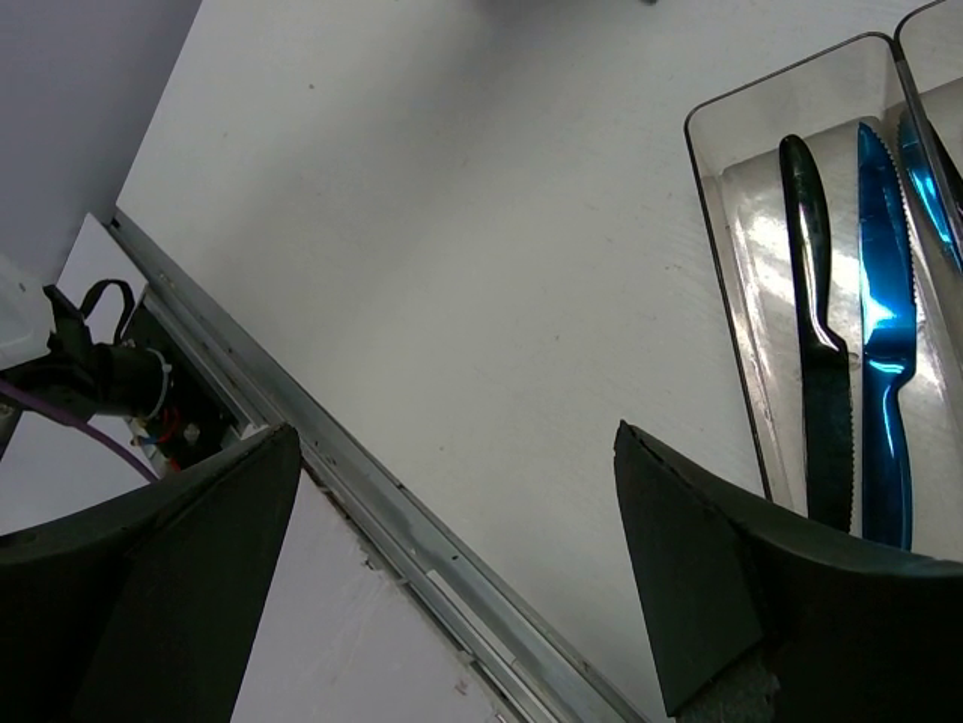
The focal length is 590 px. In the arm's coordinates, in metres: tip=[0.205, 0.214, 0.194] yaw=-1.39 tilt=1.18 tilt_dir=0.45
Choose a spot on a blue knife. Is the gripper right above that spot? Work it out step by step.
Blue knife: at (885, 347)
Where the gripper would land: (662, 469)
Offset right in the picture ≈ 0.101 m
Offset up in the picture ≈ 0.050 m
Picture right, in the arm's axes = (cos(yaw), sin(yaw)) = (cos(-1.39), sin(-1.39)) = (0.180, -0.984)
Picture up, in the arm's axes = (-sin(yaw), cos(yaw)) = (0.984, 0.180)
Move = offset right · picture right + offset up · picture up = 0.101 · (0.180, -0.984) + 0.050 · (0.984, 0.180) = (0.067, -0.090) m
New position = tip + move = (0.205, 0.214) + (0.067, -0.090) = (0.272, 0.124) m
Distance to move = √(0.067² + (-0.090)²) = 0.112 m
Lined up (within 0.02 m)? 0.112 ≥ 0.02, so no
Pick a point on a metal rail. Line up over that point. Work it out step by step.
Metal rail: at (422, 558)
Where the gripper would land: (662, 469)
Offset right in the picture ≈ -0.157 m
Offset up in the picture ≈ -0.053 m
Picture right, in the arm's axes = (cos(yaw), sin(yaw)) = (cos(-1.39), sin(-1.39)) = (0.180, -0.984)
Picture up, in the arm's axes = (-sin(yaw), cos(yaw)) = (0.984, 0.180)
Move = offset right · picture right + offset up · picture up = -0.157 · (0.180, -0.984) + (-0.053) · (0.984, 0.180) = (-0.080, 0.145) m
New position = tip + move = (0.205, 0.214) + (-0.080, 0.145) = (0.125, 0.359) m
Distance to move = √((-0.080)² + 0.145²) = 0.166 m
Lined up to begin with (within 0.02 m)? 0.166 ≥ 0.02, so no
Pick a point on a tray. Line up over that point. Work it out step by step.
Tray: at (707, 151)
Where the gripper would land: (662, 469)
Offset right in the picture ≈ 0.035 m
Offset up in the picture ≈ 0.164 m
Picture right, in the arm's axes = (cos(yaw), sin(yaw)) = (cos(-1.39), sin(-1.39)) = (0.180, -0.984)
Picture up, in the arm's axes = (-sin(yaw), cos(yaw)) = (0.984, 0.180)
Move = offset right · picture right + offset up · picture up = 0.035 · (0.180, -0.984) + 0.164 · (0.984, 0.180) = (0.168, -0.005) m
New position = tip + move = (0.205, 0.214) + (0.168, -0.005) = (0.373, 0.209) m
Distance to move = √(0.168² + (-0.005)²) = 0.168 m
Lined up to begin with (within 0.02 m)? 0.168 ≥ 0.02, so no
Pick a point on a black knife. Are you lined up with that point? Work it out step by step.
Black knife: at (820, 347)
Where the gripper would land: (662, 469)
Offset right in the picture ≈ 0.077 m
Offset up in the picture ≈ 0.053 m
Picture right, in the arm's axes = (cos(yaw), sin(yaw)) = (cos(-1.39), sin(-1.39)) = (0.180, -0.984)
Picture up, in the arm's axes = (-sin(yaw), cos(yaw)) = (0.984, 0.180)
Move = offset right · picture right + offset up · picture up = 0.077 · (0.180, -0.984) + 0.053 · (0.984, 0.180) = (0.066, -0.066) m
New position = tip + move = (0.205, 0.214) + (0.066, -0.066) = (0.271, 0.148) m
Distance to move = √(0.066² + (-0.066)²) = 0.093 m
Lined up (within 0.02 m)? 0.093 ≥ 0.02, so no
